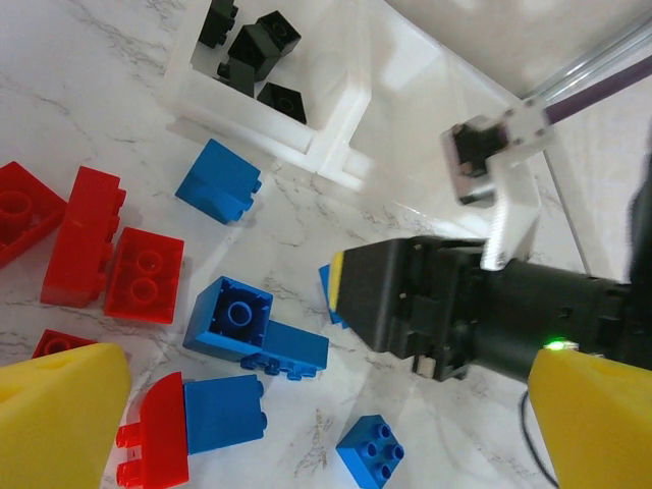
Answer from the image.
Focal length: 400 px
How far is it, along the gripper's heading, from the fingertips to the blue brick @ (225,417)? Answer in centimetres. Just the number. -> 5.7
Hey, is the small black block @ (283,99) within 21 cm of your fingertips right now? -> No.
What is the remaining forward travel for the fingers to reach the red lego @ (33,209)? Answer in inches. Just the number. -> 4.0
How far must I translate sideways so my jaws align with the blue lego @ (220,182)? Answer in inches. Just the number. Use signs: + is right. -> -2.7
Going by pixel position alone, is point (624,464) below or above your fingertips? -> Below.
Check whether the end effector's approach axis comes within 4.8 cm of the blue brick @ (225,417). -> No.
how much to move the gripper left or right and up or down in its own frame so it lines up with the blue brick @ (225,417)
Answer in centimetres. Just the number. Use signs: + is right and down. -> [-5.0, 9.6]
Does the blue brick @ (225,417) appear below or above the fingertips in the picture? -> Below.
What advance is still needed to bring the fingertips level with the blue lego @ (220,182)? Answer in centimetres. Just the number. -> 16.0
